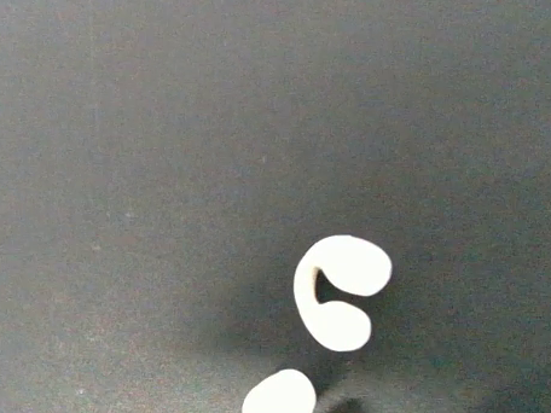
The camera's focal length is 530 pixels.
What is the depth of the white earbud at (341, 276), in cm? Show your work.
Physical span ≈ 2.7 cm
Opposite edges: (319, 342), (355, 238)
Span in the image = √((355 − 319)² + (342 − 238)²) = 110 px
Distance from the camera = focal length × physical span / span in the image = 530 × 2.7 / 110 = 13.0 cm
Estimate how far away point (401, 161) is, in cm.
13.3
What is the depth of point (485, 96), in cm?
12.7
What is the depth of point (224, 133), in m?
0.157
